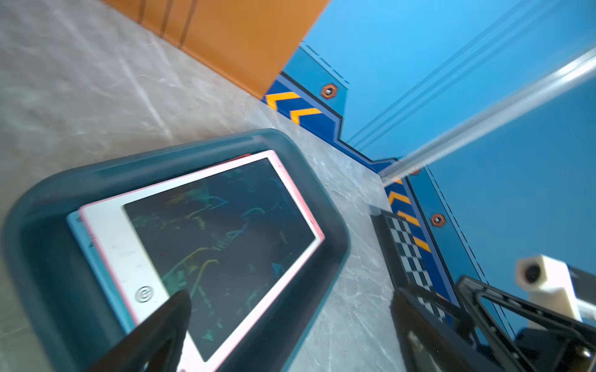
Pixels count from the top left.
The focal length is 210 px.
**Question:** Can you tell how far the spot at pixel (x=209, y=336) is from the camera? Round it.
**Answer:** 21cm

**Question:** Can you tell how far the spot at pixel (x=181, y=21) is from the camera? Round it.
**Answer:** 41cm

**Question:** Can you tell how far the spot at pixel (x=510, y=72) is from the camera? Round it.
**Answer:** 55cm

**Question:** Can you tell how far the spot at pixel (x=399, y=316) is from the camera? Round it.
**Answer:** 9cm

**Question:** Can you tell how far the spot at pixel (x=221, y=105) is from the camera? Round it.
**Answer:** 42cm

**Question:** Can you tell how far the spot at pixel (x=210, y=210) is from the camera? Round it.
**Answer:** 28cm

